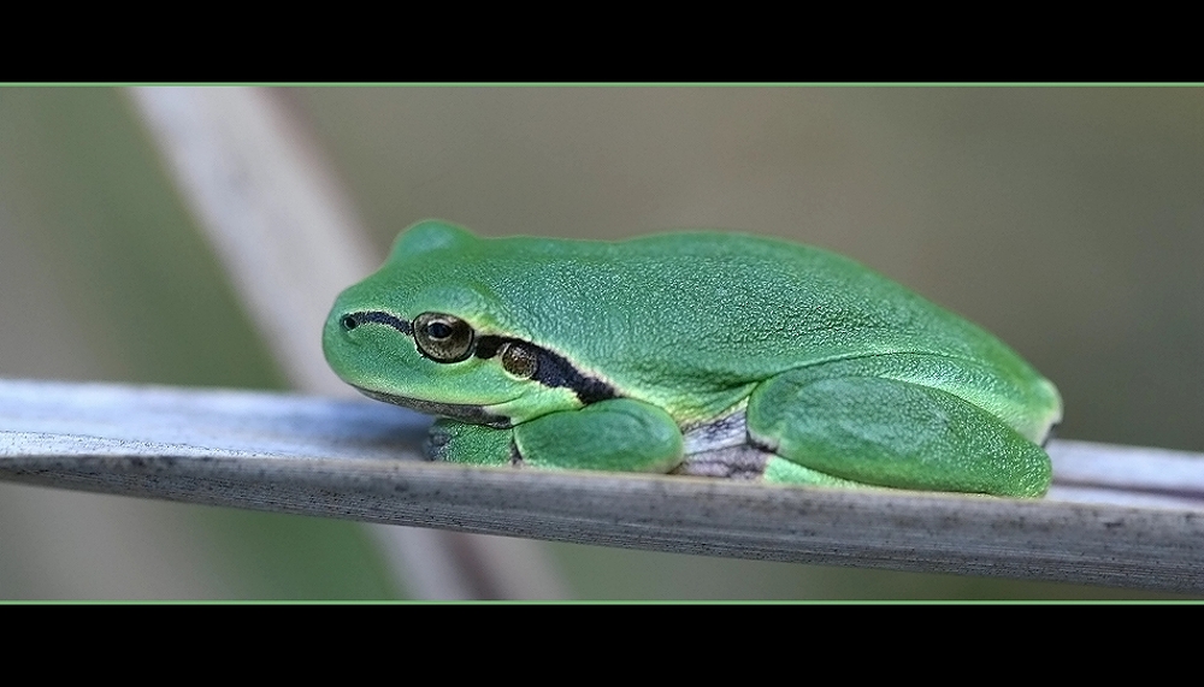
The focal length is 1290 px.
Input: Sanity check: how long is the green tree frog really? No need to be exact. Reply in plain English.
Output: Measured along its longest side, the green tree frog is about 40 mm.
